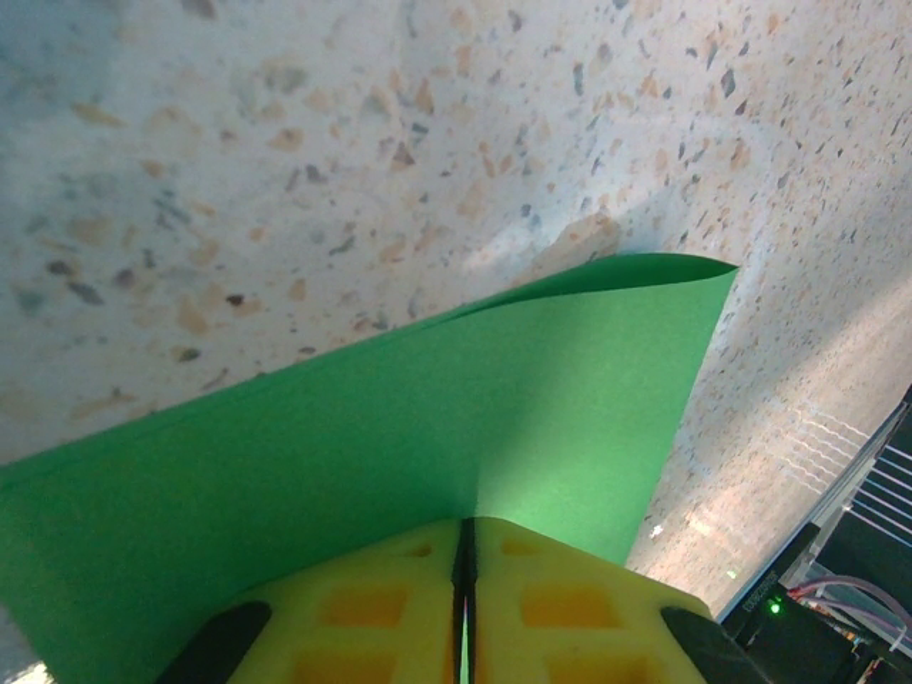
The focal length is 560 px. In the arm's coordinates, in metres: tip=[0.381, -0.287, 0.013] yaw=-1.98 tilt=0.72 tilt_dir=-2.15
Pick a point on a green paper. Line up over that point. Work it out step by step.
Green paper: pixel (527, 406)
Going straight down, the gripper lands at: (457, 539)
Offset right in the image: about 0.012 m
Offset up in the image: about 0.025 m
Image right, in the arm's axes = (cos(yaw), sin(yaw)) = (cos(-1.98), sin(-1.98)) = (-0.398, -0.917)
Image up, in the arm's axes = (-sin(yaw), cos(yaw)) = (0.917, -0.398)
Move = offset right * image right + offset up * image up = 0.012 * (-0.398, -0.917) + 0.025 * (0.917, -0.398) = (0.018, -0.021) m
New position = tip + move = (0.381, -0.287) + (0.018, -0.021) = (0.399, -0.308) m
Length of the move = sqrt(0.018^2 + (-0.021)^2) = 0.028 m
Lined up to begin with (within 0.02 m)? 0.028 >= 0.02, so no
